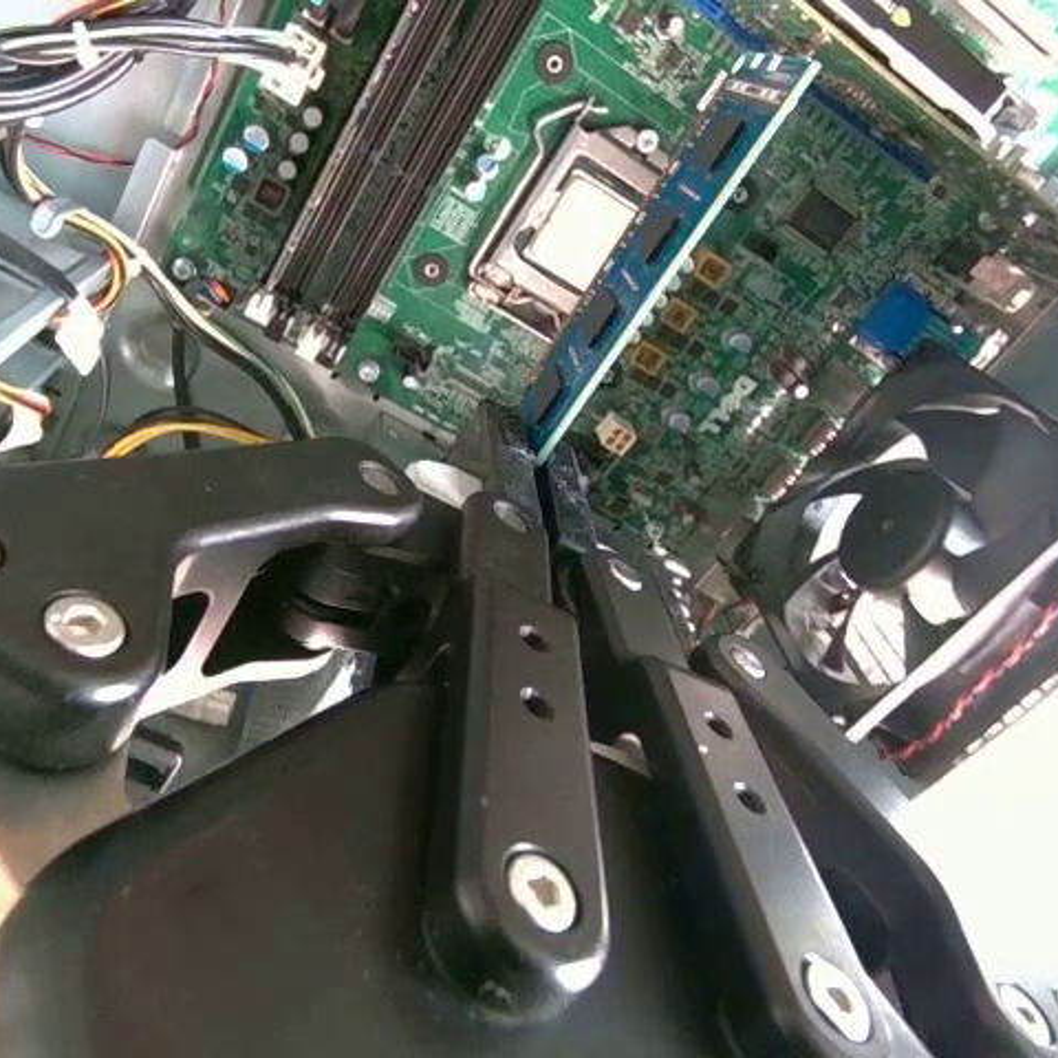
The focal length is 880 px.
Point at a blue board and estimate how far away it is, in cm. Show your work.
Pixel: (750, 100)
Opposite edges: (527, 425), (781, 57)
Size in pixels = √((781 - 527)² + (425 - 57)²) = 447 px
Real size ≈ 7.4 cm
Depth = focal length × real size / size in pixels = 880 × 7.4 / 447 = 14.6 cm
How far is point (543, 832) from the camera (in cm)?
7.1
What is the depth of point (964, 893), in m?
0.090
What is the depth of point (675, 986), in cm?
7.1
